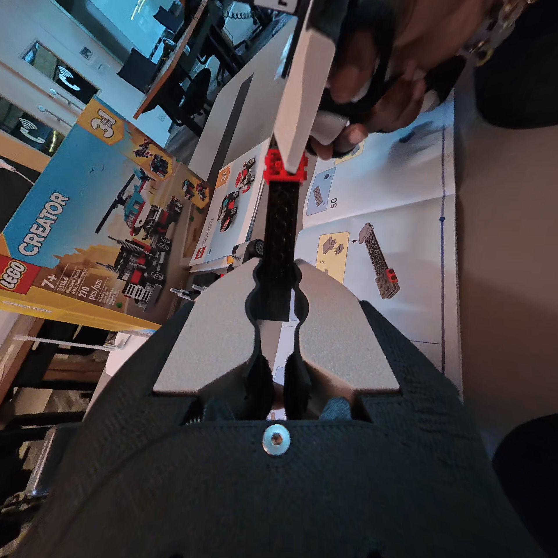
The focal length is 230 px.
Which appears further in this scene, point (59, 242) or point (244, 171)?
point (244, 171)

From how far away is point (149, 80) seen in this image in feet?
7.94

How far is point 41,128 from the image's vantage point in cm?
340.5

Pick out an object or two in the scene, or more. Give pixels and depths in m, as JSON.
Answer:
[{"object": "smaller booklet", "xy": [229, 211], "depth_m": 0.356}, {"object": "lego set box", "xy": [75, 211], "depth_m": 0.266}, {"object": "long black lego plate", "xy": [279, 226], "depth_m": 0.122}, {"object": "open instruction booklet", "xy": [392, 241], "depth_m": 0.173}]

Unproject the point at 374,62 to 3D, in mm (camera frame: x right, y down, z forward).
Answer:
(48, -110, 119)

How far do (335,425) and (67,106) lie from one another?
5570 mm

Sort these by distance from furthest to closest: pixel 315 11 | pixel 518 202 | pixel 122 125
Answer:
pixel 122 125
pixel 518 202
pixel 315 11

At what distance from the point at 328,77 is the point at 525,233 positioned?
13.4cm

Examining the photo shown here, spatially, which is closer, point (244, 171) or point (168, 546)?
point (168, 546)

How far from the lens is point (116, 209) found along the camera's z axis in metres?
0.30

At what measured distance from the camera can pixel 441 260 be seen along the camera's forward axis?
148 millimetres

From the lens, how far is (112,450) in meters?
0.05

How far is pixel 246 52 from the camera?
3.32 metres

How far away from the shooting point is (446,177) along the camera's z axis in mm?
166

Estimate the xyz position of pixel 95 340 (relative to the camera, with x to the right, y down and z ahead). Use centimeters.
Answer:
(-125.7, 42.0, 160.1)

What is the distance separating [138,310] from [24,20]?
19.351 ft

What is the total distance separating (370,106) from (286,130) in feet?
0.21

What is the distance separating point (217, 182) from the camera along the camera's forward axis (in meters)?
0.43
